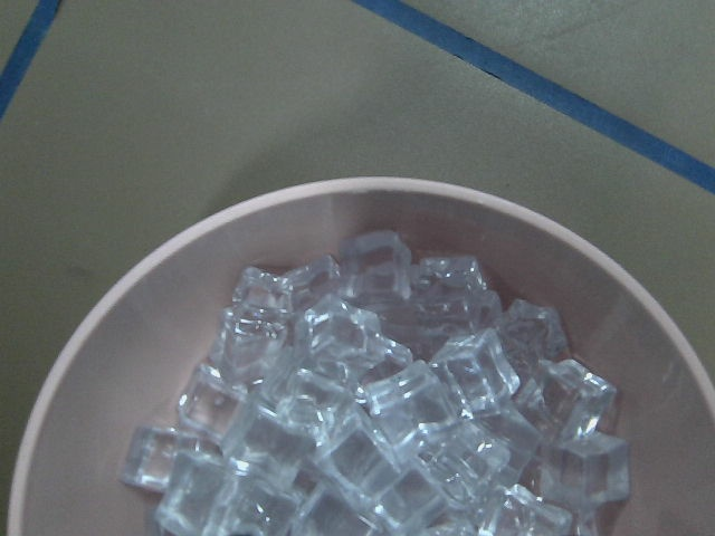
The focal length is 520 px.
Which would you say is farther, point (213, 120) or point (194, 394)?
point (213, 120)

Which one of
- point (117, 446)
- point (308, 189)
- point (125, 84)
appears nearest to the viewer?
point (308, 189)

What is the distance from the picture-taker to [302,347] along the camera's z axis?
0.182m

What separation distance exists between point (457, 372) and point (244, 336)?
0.259 feet

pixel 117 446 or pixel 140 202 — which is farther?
pixel 140 202

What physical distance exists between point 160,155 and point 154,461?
132mm

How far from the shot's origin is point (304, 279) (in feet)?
0.625

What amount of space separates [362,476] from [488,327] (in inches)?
2.68

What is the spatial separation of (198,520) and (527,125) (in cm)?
20.8

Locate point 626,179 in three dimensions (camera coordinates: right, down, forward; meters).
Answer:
(0.121, -0.040, 0.235)

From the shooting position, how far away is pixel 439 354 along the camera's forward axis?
0.185 m

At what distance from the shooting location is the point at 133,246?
0.237 m

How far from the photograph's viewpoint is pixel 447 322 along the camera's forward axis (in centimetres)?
18.8

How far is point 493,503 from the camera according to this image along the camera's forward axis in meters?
0.181

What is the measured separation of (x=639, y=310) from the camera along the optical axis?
0.142 meters

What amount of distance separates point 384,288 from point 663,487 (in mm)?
111

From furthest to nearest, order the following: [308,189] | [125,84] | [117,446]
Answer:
[125,84] → [117,446] → [308,189]

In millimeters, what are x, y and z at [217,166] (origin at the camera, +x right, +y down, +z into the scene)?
(-65, -45, 236)

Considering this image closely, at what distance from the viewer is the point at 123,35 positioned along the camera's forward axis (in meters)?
0.235

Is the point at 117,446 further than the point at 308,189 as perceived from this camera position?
Yes

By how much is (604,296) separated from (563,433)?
0.059 meters

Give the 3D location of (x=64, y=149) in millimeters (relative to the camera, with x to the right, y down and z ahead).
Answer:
(-135, -54, 236)

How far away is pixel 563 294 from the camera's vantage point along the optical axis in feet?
0.558
